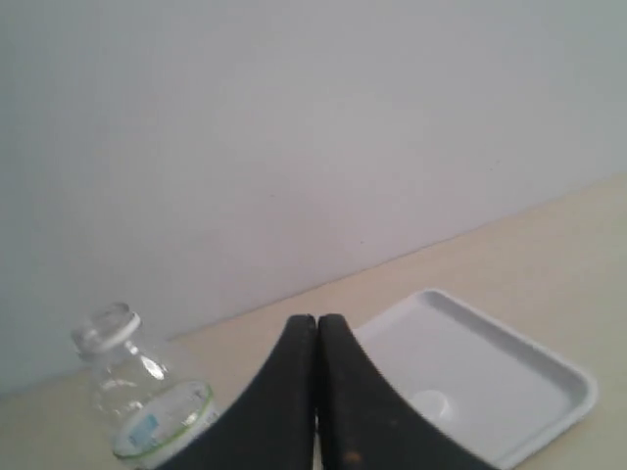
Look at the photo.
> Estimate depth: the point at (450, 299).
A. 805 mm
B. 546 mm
B
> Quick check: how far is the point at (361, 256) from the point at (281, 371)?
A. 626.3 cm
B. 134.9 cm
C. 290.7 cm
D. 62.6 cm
D
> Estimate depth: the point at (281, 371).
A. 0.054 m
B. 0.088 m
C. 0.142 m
B
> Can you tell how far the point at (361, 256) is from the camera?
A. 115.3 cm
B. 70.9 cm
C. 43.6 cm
B
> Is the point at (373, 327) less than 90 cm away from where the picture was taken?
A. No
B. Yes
B
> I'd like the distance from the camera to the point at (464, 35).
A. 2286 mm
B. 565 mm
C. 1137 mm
B
